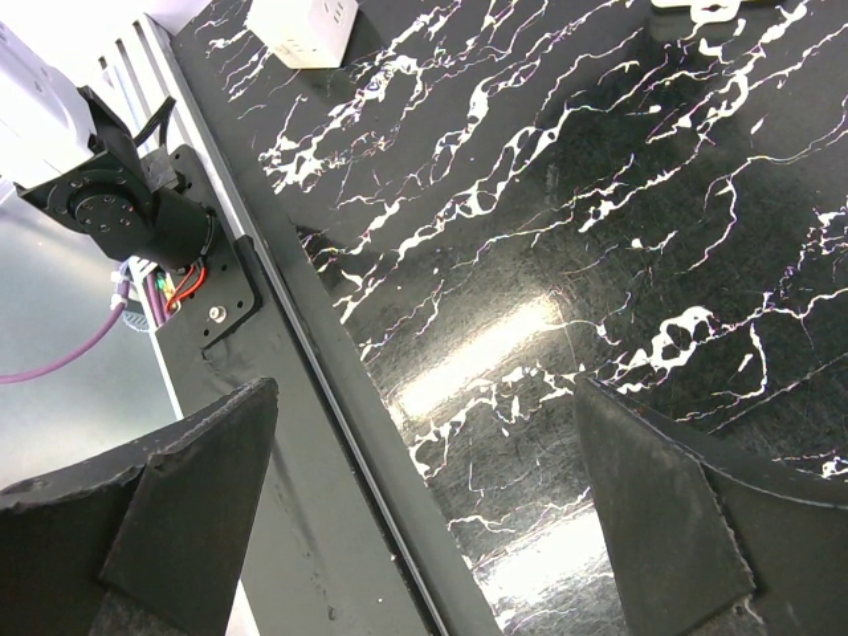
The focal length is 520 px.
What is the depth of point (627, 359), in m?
0.306
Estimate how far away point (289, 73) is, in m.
0.465
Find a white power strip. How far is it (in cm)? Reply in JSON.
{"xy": [308, 32], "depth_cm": 40.4}
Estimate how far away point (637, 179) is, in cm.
32.4
